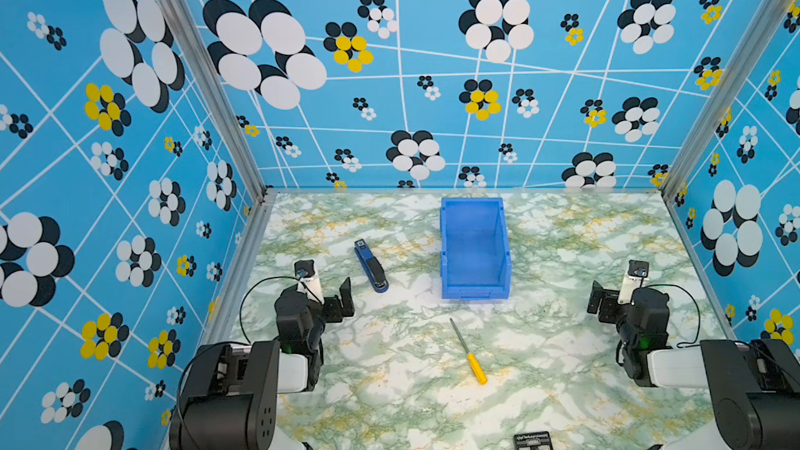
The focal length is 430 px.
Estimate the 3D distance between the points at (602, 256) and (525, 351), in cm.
33.9
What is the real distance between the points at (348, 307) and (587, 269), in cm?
58.4
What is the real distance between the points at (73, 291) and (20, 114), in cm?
26.1
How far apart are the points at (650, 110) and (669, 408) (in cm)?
68.6
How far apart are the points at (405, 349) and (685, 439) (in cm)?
52.9
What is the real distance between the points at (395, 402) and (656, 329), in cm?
50.6
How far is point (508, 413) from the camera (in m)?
0.847
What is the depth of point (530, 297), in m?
1.008
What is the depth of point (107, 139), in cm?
71.5
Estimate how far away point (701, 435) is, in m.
0.563
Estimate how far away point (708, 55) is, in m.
0.949
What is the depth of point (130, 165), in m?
0.765
